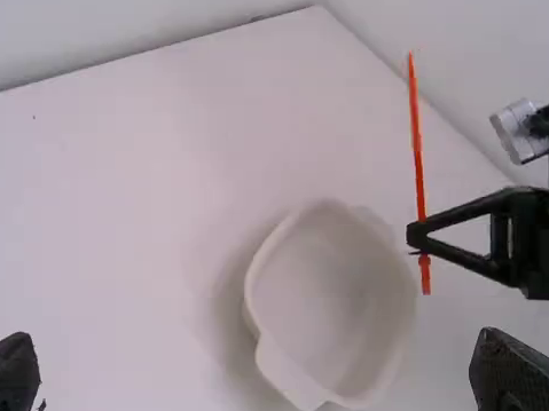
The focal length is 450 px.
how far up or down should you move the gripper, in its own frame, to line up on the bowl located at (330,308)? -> 20.8 cm down
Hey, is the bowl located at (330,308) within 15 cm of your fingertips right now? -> no
